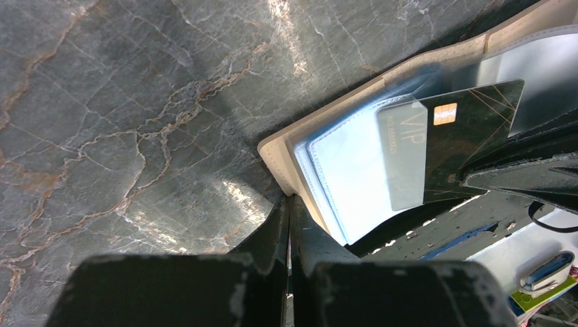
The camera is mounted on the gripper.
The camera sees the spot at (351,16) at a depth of 10.1 cm.
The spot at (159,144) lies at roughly 10.6 cm from the camera.
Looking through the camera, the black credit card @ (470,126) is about 13.0 cm away.
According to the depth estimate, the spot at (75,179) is 10.4 cm from the camera.
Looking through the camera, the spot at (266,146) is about 12.1 cm away.
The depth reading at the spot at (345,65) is 11.2 cm.
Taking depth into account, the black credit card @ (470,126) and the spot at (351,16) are 7.4 cm apart.
